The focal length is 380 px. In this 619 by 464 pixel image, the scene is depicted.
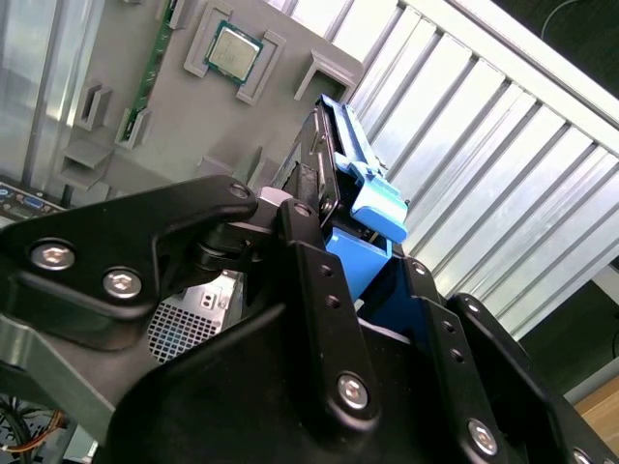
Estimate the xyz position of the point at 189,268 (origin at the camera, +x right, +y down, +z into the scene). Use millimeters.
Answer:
(-32, 10, 104)

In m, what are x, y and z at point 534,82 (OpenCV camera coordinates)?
(0.206, -0.134, 0.345)

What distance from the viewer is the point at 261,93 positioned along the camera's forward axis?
33.5 centimetres

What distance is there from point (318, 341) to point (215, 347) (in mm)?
19

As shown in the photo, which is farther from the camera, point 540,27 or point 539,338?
point 539,338

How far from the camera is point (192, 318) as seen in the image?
38.2 cm

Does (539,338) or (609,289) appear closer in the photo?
(609,289)

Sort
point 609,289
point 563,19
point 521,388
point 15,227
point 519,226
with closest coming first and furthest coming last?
point 15,227 < point 521,388 < point 519,226 < point 609,289 < point 563,19

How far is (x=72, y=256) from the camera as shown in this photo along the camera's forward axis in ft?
0.221

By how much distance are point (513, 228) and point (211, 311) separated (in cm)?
34.2

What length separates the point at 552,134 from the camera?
1.217 ft

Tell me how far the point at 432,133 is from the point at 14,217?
39.5cm

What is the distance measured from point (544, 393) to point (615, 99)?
0.387 m

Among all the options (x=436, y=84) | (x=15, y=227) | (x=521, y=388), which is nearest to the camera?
(x=15, y=227)

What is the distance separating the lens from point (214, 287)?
1.419ft

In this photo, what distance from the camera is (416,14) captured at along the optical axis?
12.42 inches

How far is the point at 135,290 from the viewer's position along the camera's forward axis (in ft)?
0.221

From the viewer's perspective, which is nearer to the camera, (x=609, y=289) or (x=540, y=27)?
(x=609, y=289)

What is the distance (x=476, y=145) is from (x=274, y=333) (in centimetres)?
35.9

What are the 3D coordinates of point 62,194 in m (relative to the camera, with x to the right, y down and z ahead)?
(-0.252, -0.036, 0.388)

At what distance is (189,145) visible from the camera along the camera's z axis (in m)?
0.359

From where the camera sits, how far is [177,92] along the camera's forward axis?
333 mm

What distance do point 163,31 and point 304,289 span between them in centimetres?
29.1
